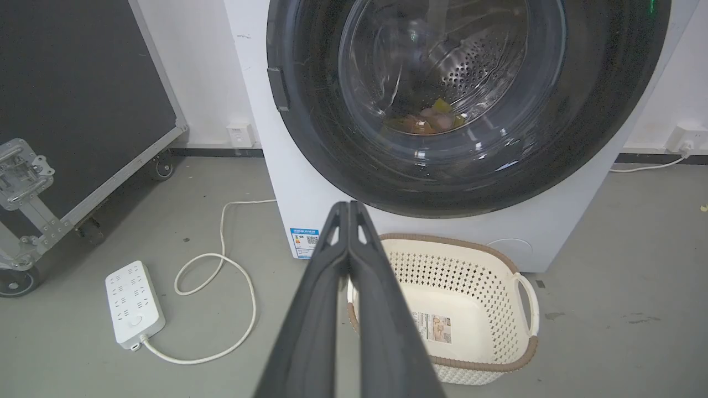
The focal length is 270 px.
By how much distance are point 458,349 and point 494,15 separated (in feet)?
1.907

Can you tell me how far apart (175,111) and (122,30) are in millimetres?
325

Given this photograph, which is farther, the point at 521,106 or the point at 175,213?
the point at 175,213

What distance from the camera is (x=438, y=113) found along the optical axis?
45.7 cm

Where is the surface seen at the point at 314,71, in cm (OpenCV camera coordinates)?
(-5.6, -17.8, 39.5)

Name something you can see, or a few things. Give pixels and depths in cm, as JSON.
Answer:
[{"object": "black wheeled case", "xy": [83, 99], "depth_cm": 71.1}]

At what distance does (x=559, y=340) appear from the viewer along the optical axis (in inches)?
21.04

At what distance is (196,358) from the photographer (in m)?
0.554

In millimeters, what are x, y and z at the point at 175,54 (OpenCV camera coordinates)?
(-644, -505, 960)

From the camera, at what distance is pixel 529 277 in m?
0.655

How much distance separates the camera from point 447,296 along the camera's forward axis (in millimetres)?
621

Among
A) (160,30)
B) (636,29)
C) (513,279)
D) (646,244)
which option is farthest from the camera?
(160,30)

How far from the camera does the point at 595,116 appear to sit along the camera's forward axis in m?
0.354

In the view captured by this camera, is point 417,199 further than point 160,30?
No

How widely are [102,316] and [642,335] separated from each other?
1228 millimetres

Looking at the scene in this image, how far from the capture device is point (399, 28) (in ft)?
1.268

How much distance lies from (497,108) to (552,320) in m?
0.479

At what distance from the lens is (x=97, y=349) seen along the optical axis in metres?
0.577
